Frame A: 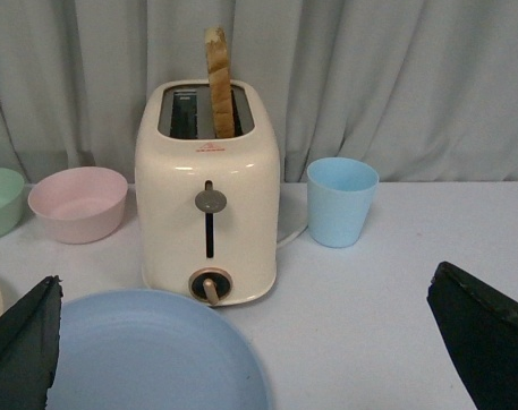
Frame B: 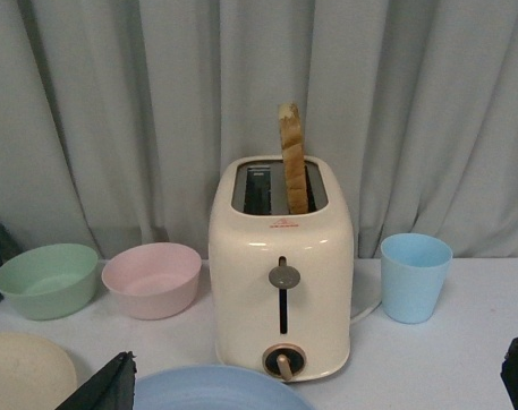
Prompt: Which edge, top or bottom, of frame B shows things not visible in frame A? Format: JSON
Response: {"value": "top"}

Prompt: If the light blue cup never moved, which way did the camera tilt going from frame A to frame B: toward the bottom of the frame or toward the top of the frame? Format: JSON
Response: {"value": "toward the top of the frame"}

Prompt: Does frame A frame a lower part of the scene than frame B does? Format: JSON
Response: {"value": "yes"}

